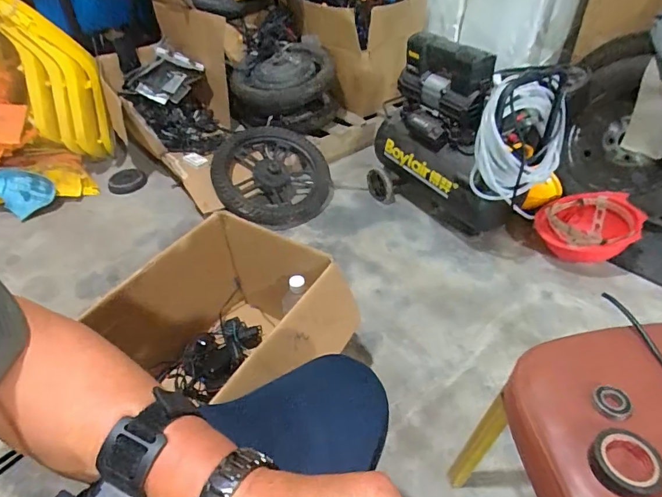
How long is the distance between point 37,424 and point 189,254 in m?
0.721

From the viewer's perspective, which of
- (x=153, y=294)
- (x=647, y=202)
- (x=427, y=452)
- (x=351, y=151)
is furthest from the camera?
(x=351, y=151)

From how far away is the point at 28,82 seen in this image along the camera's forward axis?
4.640 feet

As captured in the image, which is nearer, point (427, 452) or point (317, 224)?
point (427, 452)

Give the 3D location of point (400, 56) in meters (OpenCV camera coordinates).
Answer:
(0.257, -0.714, 1.599)

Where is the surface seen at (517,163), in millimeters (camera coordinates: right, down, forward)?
(443, -203, 1039)

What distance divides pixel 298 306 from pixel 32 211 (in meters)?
1.192

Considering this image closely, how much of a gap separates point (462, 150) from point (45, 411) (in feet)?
3.574

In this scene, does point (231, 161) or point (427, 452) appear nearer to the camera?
point (427, 452)

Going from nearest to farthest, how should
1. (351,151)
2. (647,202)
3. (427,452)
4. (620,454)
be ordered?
(620,454)
(427,452)
(647,202)
(351,151)

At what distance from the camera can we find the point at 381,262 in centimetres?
133.3

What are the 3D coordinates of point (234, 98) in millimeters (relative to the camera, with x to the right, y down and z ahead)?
(-352, -547, 1563)

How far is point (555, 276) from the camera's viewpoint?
4.063ft

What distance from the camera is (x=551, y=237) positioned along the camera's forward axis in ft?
3.918

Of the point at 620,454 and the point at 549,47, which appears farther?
the point at 549,47

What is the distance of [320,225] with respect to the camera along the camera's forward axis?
4.500 feet

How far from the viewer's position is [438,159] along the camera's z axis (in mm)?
1221

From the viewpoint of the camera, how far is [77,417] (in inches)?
11.03

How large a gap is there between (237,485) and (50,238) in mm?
1462

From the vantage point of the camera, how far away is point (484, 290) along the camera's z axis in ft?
3.702

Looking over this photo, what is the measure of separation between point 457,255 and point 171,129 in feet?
3.450

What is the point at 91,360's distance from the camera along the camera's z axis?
0.304m

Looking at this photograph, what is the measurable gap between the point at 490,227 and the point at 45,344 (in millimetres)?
1230
